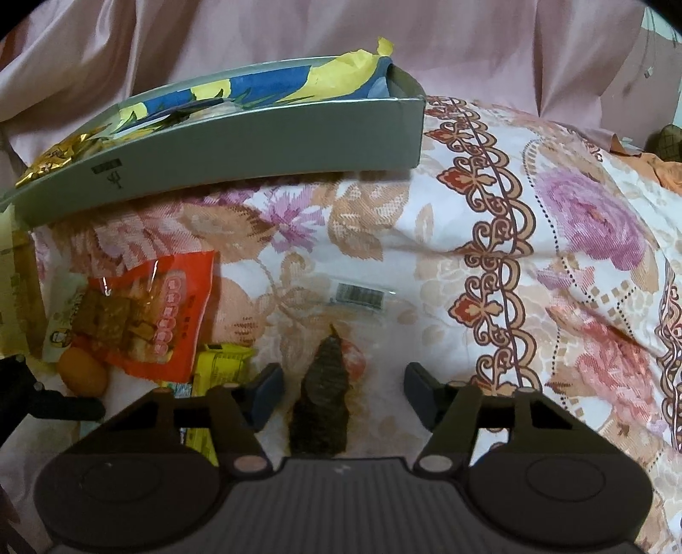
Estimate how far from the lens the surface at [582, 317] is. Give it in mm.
Its depth is about 160 millimeters.
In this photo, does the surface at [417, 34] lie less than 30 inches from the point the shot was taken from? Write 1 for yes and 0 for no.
1
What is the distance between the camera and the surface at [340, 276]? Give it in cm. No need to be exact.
I'd say 18 centimeters.
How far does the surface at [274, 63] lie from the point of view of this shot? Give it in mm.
About 281 millimeters from the camera.
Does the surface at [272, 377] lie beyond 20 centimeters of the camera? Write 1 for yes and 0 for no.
0
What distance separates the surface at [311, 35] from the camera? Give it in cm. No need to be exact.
It's 30 centimeters away.
